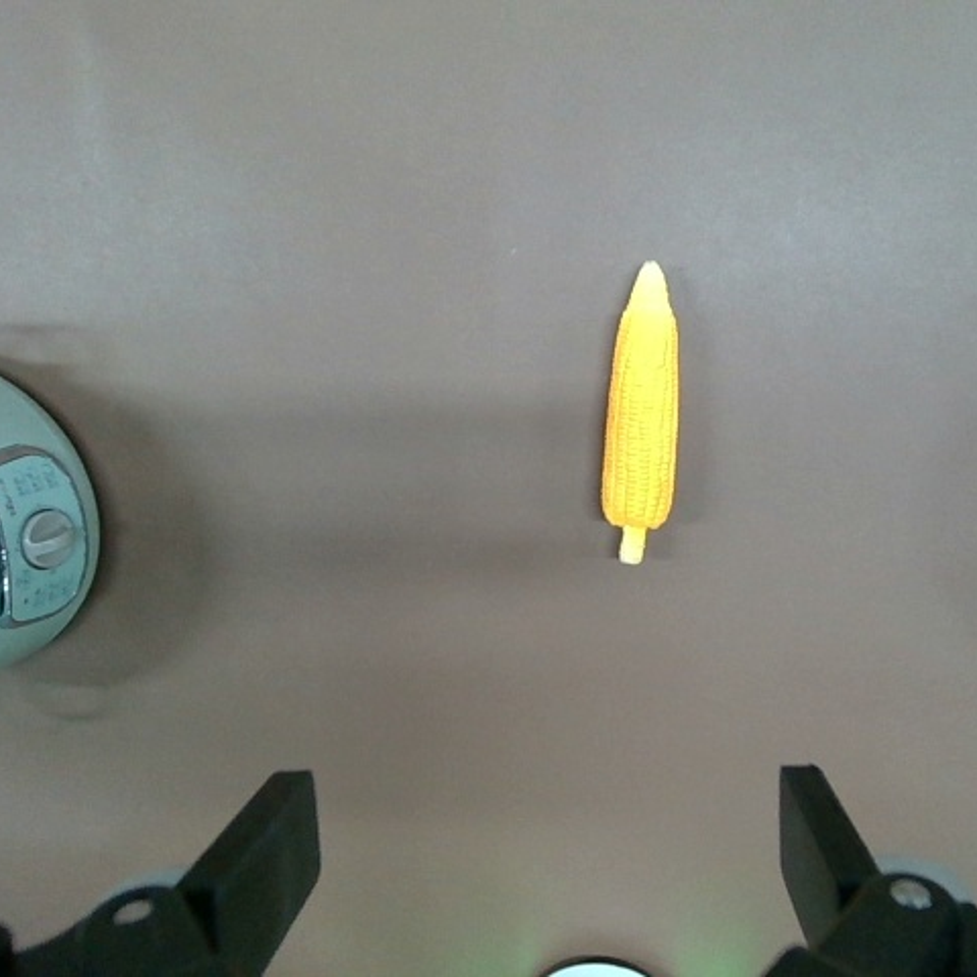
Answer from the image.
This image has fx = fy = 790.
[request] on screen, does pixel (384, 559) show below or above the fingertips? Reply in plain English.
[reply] Pixel (384, 559) appears above the fingertips in the 2D image.
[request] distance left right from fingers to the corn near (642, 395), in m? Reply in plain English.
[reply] The side offset from the fingertips to the corn near (642, 395) works out to 0.040 m right.
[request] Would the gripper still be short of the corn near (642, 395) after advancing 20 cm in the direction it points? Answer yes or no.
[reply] Yes
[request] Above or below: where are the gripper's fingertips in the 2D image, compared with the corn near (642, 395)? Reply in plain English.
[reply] The gripper's fingertips appear below the corn near (642, 395) in the 2D image.
